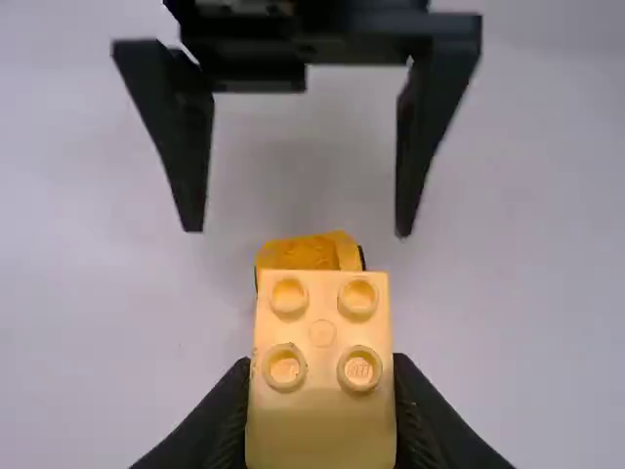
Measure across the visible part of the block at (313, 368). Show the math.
Physical span ≈ 3.1 cm
Endpoints: (251, 368), (392, 368)
Span in pixels = 392 - 251 = 141 px
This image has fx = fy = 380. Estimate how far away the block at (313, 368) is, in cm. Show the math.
Depth = focal length × physical span / span in pixels = 380 × 3.1 / 141 = 8.4 cm
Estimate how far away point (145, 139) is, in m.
0.295
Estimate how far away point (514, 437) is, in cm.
18.3
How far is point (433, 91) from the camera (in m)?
0.142
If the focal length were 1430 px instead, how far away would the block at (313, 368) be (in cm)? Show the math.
Depth = focal length × physical span / span in pixels = 1430 × 3.1 / 141 = 31.4 cm
